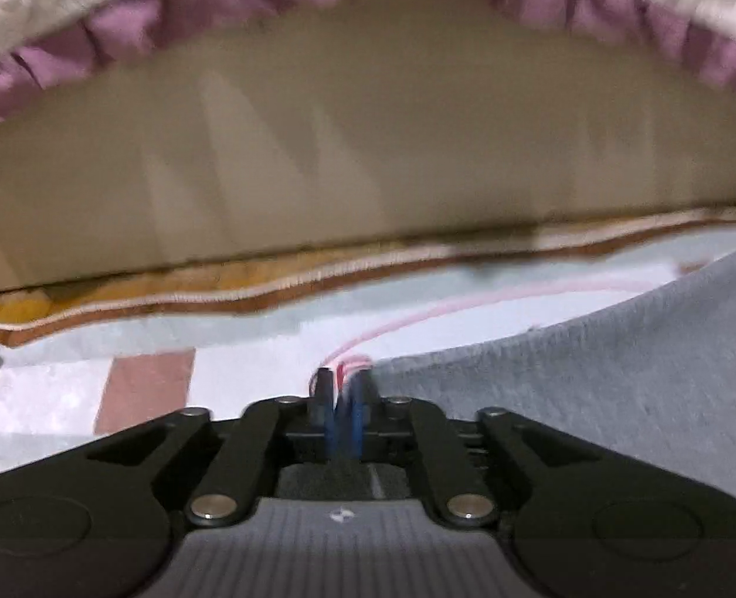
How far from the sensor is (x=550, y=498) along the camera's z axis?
62 mm

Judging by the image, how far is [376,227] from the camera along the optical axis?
337 mm

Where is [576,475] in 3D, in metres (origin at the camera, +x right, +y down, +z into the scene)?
(0.037, 0.031, 0.067)

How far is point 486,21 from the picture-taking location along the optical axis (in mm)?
229

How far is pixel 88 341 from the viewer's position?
0.29m

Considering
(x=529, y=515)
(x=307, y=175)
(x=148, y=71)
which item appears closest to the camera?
(x=529, y=515)

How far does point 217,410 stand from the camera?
0.25 metres

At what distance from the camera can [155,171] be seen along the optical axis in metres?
0.29

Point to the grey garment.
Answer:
[598,373]

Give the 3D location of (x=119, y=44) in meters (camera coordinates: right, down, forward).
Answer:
(-0.152, -0.157, 0.205)

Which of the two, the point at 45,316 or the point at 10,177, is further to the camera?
the point at 45,316

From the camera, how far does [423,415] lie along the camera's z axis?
99 millimetres

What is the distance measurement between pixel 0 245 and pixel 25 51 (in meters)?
0.21

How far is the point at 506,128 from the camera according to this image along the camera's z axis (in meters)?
0.28

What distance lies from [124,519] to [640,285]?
1.087ft

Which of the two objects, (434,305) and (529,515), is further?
(434,305)

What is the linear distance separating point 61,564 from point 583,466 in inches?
3.36

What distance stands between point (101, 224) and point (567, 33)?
0.38 metres
